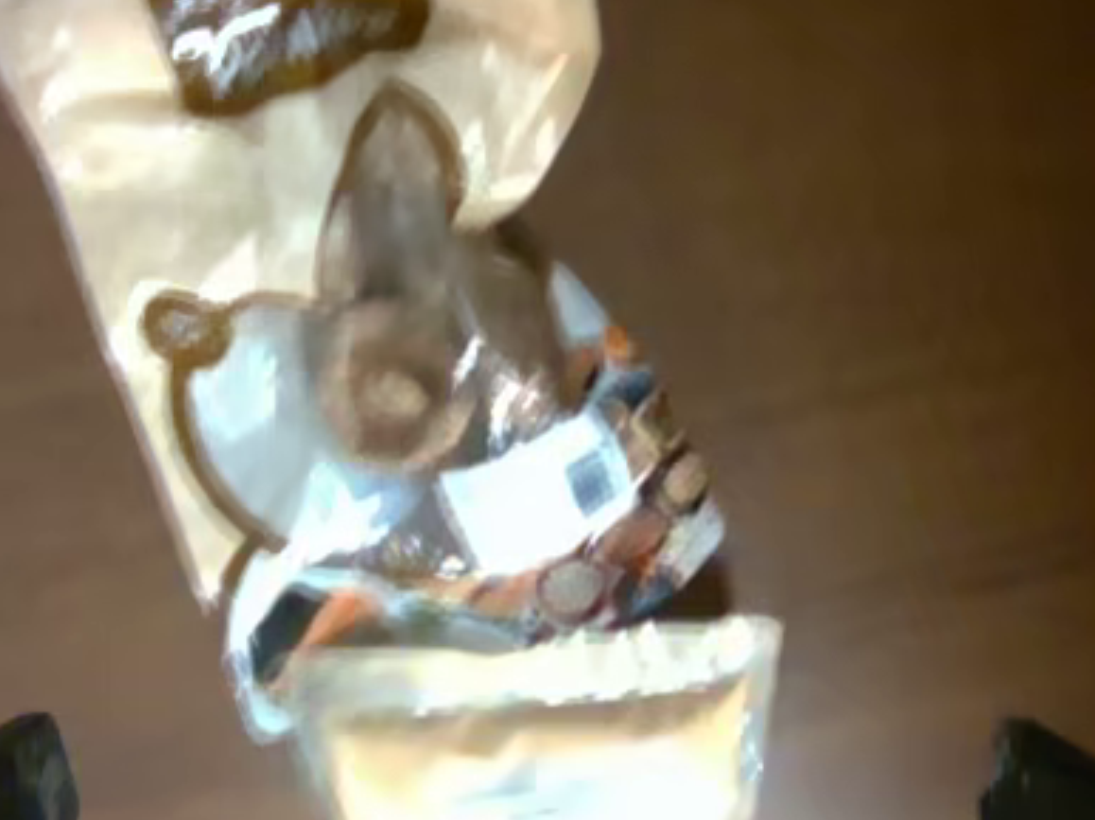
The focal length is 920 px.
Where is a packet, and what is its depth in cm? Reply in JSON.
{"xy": [531, 778], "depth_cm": 27.3}
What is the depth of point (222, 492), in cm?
26.1
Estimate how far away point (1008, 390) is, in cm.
32.8
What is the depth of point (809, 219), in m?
0.302
